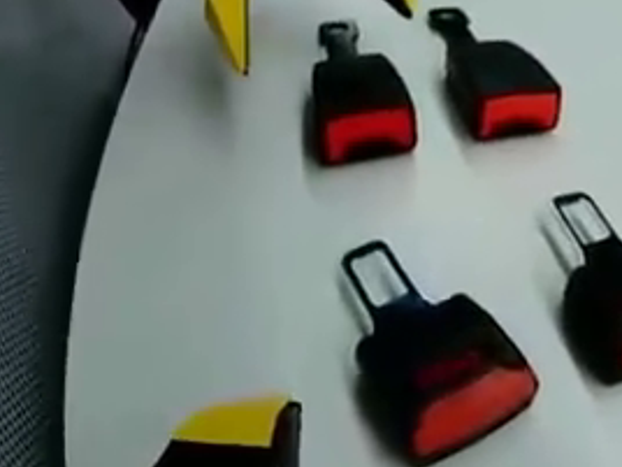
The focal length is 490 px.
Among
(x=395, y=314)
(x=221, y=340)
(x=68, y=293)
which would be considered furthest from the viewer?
(x=68, y=293)

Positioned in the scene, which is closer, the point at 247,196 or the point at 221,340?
the point at 221,340

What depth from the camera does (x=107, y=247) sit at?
244 mm

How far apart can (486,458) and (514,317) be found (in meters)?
0.06

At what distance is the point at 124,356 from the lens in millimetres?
204

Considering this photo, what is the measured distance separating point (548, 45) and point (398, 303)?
24.5 centimetres

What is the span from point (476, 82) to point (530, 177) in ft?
0.19

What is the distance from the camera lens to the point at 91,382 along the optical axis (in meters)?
0.20

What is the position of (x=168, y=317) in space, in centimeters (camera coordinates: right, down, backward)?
(-6.6, 3.8, -21.4)

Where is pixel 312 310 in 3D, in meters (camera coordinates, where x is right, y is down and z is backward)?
(0.000, 0.032, -0.204)

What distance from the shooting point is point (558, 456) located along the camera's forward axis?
5.78 inches

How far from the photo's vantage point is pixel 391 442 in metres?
0.16

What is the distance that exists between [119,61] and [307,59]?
0.16 metres

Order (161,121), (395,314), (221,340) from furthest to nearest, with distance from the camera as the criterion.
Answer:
(161,121), (221,340), (395,314)

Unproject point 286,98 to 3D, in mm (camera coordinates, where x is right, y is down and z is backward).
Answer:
(-17, -82, -301)

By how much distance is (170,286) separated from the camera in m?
0.22

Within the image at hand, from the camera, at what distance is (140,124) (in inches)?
12.10

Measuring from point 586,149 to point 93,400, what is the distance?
0.28 m

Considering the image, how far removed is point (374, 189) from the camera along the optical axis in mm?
241

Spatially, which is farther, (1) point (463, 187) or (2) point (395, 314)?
(1) point (463, 187)

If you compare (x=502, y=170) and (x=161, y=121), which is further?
(x=161, y=121)

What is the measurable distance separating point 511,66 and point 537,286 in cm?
12.9

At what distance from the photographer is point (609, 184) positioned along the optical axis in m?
0.22
